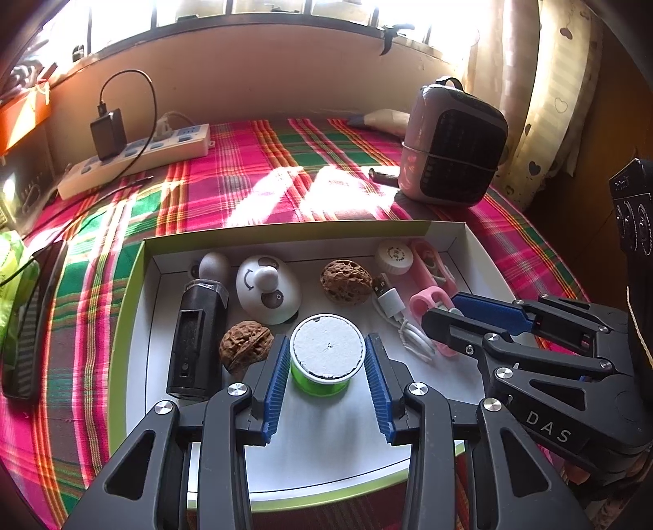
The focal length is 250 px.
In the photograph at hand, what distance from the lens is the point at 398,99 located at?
43.9cm

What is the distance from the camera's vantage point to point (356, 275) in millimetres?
142

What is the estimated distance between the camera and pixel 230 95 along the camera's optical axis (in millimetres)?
339

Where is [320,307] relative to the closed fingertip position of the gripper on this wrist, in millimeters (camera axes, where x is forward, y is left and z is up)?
(26, 4, 16)

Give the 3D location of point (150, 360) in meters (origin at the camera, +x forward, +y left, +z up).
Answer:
(0.115, 0.103, -0.049)

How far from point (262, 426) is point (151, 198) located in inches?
9.81

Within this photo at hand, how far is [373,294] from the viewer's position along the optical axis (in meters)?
0.165

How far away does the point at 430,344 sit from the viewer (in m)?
0.147

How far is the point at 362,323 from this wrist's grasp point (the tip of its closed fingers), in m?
0.033

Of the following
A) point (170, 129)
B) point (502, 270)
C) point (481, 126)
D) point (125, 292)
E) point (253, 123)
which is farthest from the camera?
point (253, 123)

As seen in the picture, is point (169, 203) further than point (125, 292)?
Yes

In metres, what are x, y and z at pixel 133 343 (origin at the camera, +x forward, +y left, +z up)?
(0.103, 0.104, -0.036)

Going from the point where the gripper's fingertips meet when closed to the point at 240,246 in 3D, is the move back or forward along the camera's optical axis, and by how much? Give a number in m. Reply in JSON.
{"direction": "forward", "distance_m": 0.022}

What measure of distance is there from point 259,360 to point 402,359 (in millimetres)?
84

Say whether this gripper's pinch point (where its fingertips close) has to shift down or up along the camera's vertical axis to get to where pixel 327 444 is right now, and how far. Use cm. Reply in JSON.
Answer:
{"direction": "down", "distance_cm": 4.9}

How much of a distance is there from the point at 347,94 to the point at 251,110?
0.193m

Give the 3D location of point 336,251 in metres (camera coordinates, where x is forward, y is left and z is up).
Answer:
(0.175, -0.007, 0.018)

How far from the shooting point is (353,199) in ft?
0.784

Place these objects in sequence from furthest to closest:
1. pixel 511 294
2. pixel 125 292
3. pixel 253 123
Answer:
pixel 253 123 > pixel 511 294 > pixel 125 292

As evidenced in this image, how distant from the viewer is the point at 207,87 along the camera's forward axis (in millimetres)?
312

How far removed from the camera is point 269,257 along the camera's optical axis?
0.498 feet

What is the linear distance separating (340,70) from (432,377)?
0.513m

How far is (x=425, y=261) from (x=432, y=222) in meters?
0.030

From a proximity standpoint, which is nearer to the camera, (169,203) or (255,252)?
(255,252)

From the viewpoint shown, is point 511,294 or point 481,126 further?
point 481,126

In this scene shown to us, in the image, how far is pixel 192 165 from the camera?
0.253m

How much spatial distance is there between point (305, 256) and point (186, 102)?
40.3 cm
